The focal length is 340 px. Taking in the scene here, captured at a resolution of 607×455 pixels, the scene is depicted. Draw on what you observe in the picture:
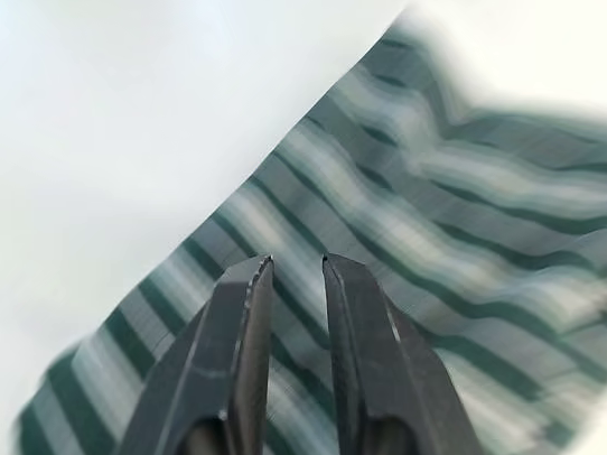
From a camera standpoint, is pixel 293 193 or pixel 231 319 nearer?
pixel 231 319

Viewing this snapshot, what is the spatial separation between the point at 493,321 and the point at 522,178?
6.7cm

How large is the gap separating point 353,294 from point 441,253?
8.2cm

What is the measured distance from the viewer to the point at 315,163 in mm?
155

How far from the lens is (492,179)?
151mm

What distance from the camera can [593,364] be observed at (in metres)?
0.12

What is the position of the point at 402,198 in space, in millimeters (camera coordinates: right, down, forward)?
(43, -12, 151)

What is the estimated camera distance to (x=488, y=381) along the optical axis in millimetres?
109

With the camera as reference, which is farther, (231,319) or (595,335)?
(595,335)

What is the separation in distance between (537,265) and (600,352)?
0.116 feet

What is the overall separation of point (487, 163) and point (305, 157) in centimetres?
8.0

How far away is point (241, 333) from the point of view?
0.06m

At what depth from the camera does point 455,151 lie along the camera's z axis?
0.16 meters

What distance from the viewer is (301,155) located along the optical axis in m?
0.16

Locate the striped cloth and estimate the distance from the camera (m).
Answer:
(430, 253), 0.138 m

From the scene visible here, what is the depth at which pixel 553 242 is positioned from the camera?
13.4 cm

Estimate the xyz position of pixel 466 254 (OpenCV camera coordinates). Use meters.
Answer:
(0.064, 0.011, 0.136)

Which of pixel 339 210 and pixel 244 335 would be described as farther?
pixel 339 210
